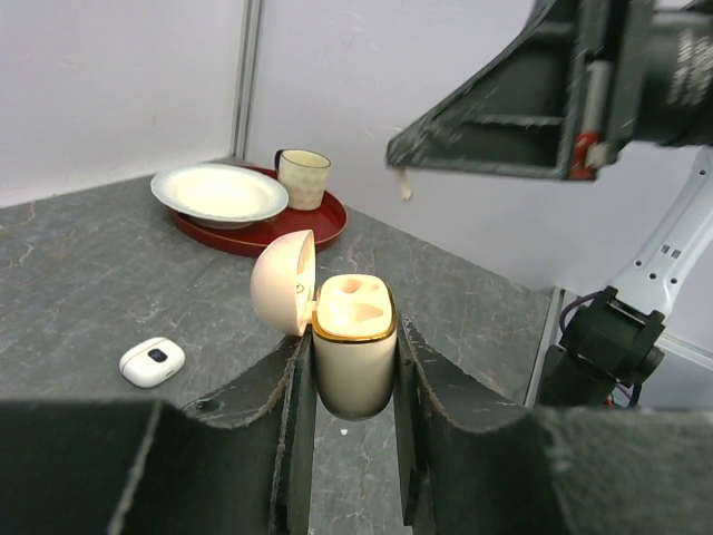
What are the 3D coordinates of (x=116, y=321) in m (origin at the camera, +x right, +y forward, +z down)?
(-0.262, 0.460, 0.055)

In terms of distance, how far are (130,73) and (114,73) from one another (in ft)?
0.096

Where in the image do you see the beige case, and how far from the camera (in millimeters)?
[353,373], 111 millimeters

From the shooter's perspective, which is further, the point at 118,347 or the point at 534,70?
the point at 118,347

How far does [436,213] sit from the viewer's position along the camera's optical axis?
32.50 inches

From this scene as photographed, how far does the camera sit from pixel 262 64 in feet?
2.919

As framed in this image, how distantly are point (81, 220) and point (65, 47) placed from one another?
24.1 cm

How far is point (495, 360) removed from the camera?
565mm

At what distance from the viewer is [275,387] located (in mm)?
86

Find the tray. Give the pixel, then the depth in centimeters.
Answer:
(323, 225), 76.2 centimeters

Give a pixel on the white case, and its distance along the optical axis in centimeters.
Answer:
(152, 361), 39.9 centimeters

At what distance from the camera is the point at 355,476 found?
378mm

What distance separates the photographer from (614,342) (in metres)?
0.428

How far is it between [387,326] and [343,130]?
2.620 ft

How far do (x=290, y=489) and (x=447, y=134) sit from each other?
0.577 ft

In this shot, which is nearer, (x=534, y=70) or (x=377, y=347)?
(x=377, y=347)

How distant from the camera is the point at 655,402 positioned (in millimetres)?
574

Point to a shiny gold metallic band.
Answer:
[354,333]

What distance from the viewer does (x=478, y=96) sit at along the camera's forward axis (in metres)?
0.203

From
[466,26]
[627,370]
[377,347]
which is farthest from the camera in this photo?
[466,26]

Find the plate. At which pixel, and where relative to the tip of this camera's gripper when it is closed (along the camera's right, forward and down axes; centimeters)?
(223, 216), offset (-19.7, 47.2, -9.4)

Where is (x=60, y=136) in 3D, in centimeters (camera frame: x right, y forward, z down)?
(-45.2, 64.5, -19.9)
